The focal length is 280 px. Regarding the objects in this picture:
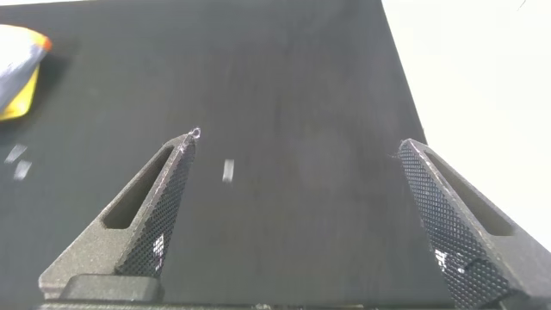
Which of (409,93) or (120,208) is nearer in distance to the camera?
(120,208)

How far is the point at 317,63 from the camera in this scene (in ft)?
1.562

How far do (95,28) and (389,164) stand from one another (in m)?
0.608

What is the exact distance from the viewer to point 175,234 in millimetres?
361

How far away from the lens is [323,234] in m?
0.349

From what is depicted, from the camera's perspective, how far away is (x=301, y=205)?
14.49 inches

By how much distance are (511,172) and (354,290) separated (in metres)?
0.261

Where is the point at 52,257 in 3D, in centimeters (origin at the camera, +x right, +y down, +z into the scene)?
(-28.7, 12.9, 35.8)

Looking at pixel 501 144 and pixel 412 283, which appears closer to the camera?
pixel 412 283

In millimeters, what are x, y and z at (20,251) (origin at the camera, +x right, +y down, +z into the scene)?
(-334, 122, 365)

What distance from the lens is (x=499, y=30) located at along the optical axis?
0.489 metres

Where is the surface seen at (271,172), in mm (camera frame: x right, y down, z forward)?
(-3, 20, 392)

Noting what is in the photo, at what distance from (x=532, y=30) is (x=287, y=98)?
17.75 inches

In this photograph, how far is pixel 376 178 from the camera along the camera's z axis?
378 millimetres

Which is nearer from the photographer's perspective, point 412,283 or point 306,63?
point 412,283

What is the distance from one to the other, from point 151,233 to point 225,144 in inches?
13.24

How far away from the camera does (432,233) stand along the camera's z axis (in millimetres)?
99

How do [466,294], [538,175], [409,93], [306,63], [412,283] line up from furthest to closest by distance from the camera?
1. [306,63]
2. [409,93]
3. [538,175]
4. [412,283]
5. [466,294]

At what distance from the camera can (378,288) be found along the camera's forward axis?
0.318m

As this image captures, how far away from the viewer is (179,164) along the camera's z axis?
11.1 centimetres

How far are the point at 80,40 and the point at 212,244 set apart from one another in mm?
494

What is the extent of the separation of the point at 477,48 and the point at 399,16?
0.471 feet

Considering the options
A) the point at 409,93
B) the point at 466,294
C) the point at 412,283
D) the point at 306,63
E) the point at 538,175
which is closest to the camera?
the point at 466,294
